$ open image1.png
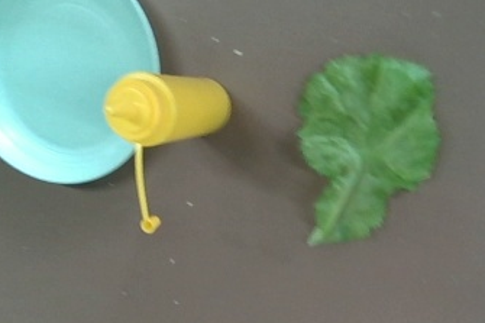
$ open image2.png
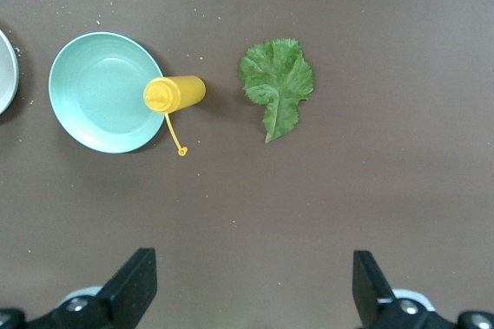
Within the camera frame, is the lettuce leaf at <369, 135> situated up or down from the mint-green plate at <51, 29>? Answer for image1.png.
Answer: down
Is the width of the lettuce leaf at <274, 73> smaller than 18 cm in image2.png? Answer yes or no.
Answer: yes
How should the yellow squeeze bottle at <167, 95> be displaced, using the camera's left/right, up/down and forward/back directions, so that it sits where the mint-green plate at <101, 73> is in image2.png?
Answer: left 16.0 cm, then up 5.4 cm, then forward 14.4 cm
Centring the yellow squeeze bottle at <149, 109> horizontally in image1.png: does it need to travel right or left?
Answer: right
